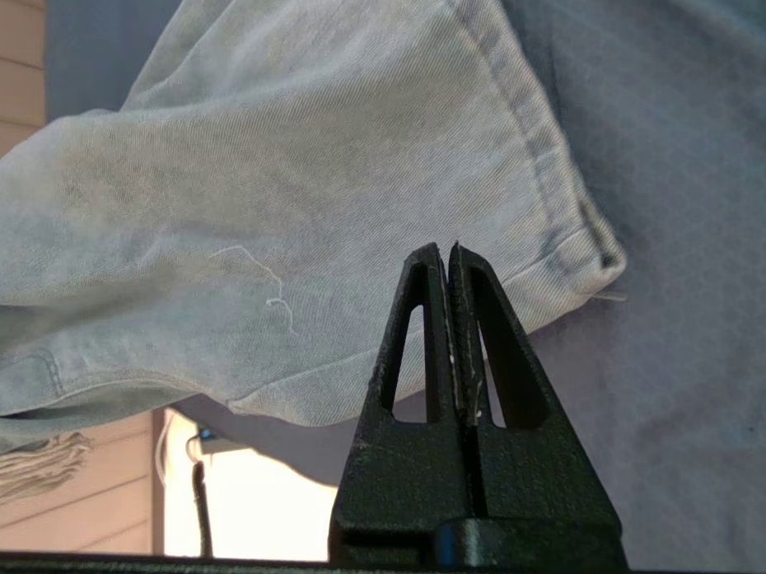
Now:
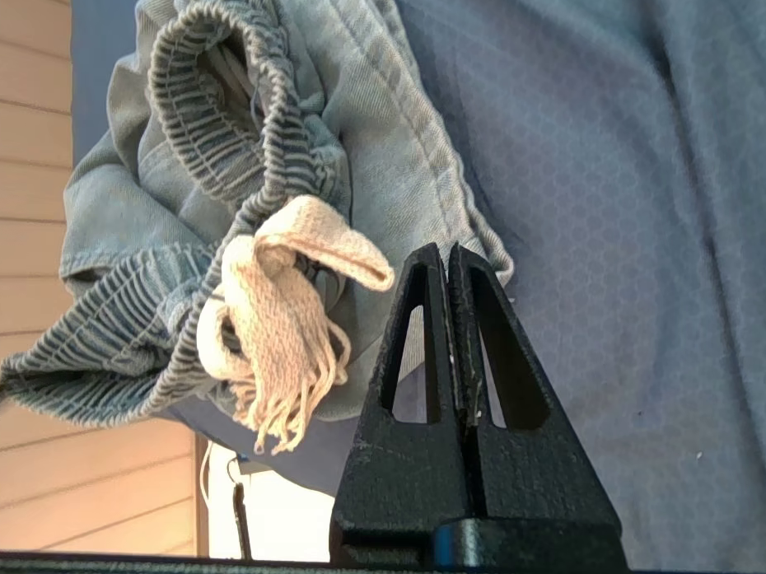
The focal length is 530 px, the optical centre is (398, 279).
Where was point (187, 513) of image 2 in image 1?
[142, 492]
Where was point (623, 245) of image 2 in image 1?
[747, 254]
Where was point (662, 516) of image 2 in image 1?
[765, 533]
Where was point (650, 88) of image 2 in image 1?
out of view
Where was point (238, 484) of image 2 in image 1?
[198, 463]
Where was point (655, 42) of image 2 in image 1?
out of view
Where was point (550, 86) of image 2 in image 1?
[670, 76]
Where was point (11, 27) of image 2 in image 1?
out of view
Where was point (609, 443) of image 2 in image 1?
[711, 458]
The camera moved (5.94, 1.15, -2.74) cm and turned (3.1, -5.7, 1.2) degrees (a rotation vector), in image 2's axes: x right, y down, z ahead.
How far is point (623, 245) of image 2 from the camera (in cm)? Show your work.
Same point in image 1: (747, 254)
Lens distortion: small
With the camera's turn undone = (747, 254) rotated by (-3.1, 5.7, -1.2) degrees = (827, 273)
Disparity in x = 827 - 623 = 204 px
Pixels from centre = 827 - 398 = 429 px
Depth = (focal length * move right - pixels from centre * move ahead) / disparity = (530 * 5.94 - 429 * (-2.74)) / 204 = (3148.2 - (-1175.46)) / 204 = 4323.66 / 204 = 21.2 cm
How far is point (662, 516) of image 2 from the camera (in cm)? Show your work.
Same point in image 1: (765, 533)
Lens distortion: small
With the camera's turn undone = (765, 533) rotated by (-3.1, 5.7, -1.2) degrees = (868, 583)
Disparity in x = 868 - 662 = 206 px
Pixels from centre = 868 - 398 = 470 px
Depth = (focal length * move right - pixels from centre * move ahead) / disparity = (530 * 5.94 - 470 * (-2.74)) / 206 = (3148.2 - (-1287.8)) / 206 = 4436 / 206 = 21.5 cm
